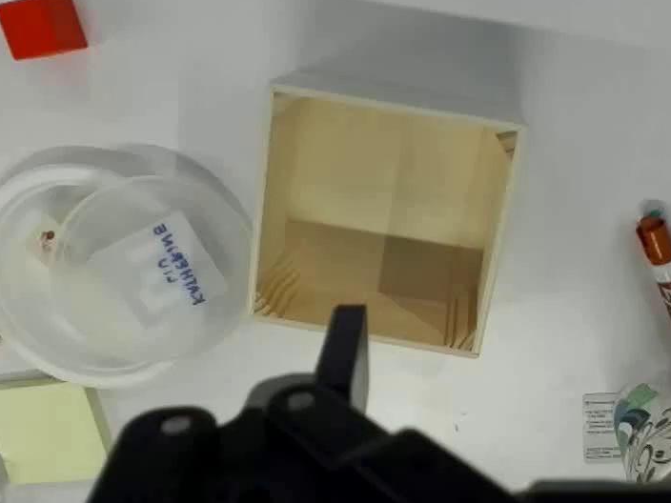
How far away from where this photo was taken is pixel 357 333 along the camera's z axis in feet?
0.469

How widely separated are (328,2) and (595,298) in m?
0.244

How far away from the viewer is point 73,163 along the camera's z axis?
45.2 centimetres

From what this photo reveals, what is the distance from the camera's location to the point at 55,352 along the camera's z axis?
494 mm

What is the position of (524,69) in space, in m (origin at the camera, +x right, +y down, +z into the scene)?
(0.108, -0.104, 0.385)

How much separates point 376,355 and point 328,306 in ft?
0.254

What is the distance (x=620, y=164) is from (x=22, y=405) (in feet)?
1.412

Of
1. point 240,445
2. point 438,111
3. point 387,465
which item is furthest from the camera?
point 438,111

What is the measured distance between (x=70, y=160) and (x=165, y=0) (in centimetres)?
11.9

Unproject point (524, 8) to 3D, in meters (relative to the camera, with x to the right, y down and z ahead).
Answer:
(0.104, -0.135, 0.373)

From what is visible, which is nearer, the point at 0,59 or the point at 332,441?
the point at 332,441

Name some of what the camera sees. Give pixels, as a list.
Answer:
- clear tub [142,268]

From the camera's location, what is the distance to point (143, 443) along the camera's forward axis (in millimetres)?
108

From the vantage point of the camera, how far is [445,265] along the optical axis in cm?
43.7

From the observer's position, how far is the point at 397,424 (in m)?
0.492

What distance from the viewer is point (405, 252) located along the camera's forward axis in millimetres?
438

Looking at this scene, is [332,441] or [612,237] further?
[612,237]

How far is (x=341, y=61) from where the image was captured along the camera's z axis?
404 millimetres
